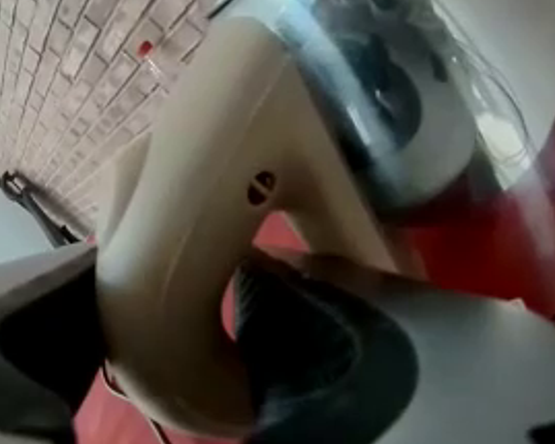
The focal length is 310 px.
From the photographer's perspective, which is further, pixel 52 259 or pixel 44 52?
pixel 44 52

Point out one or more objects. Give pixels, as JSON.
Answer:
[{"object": "kettle", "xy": [428, 27]}]

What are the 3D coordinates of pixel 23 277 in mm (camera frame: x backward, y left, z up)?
(-69, 64, -20)

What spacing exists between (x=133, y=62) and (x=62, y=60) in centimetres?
22.7

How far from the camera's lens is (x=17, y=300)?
0.195ft

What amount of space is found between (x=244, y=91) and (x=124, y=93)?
683 mm

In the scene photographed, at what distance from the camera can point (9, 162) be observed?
1.264 metres

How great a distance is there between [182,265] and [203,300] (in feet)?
0.050

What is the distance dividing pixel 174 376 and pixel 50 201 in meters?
1.870

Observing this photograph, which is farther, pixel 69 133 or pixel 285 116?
pixel 69 133

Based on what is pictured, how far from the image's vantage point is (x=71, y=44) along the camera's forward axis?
1.656 ft

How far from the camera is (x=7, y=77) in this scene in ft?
2.141

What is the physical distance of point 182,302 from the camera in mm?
90

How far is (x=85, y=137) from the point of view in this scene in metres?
0.825

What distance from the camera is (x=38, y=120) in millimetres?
819

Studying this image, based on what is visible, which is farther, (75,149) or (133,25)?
(75,149)

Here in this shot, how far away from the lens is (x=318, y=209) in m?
0.101

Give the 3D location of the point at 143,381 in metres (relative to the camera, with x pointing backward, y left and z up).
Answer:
(-0.098, 0.039, -0.054)
